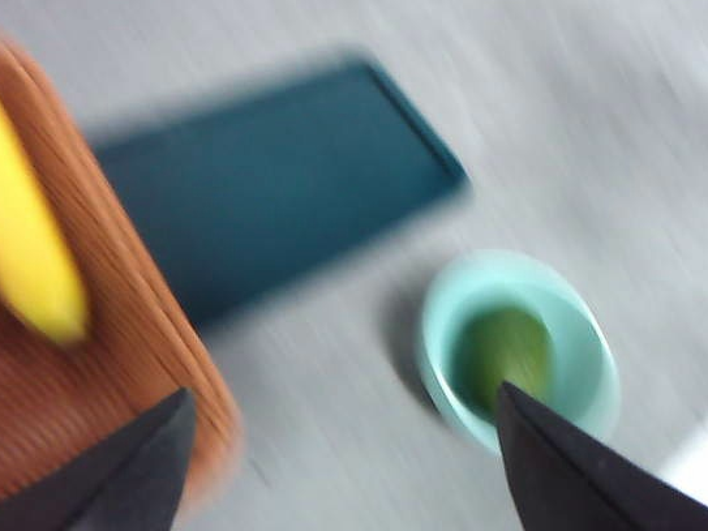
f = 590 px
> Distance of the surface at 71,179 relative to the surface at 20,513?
The direct distance between the surface at 20,513 and the surface at 71,179 works out to 28.5 centimeters.
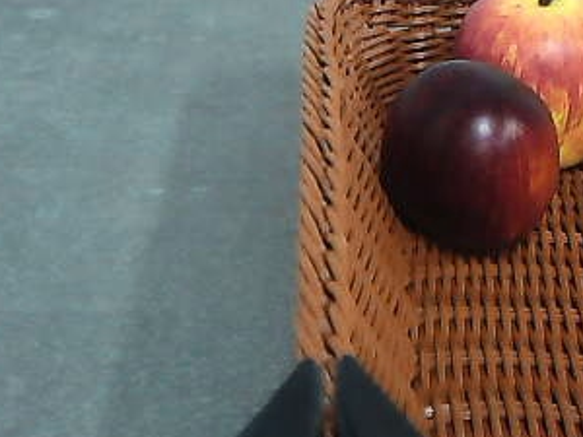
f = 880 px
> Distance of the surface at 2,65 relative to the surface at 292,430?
The direct distance between the surface at 292,430 and the surface at 2,65 works out to 41.2 centimeters.
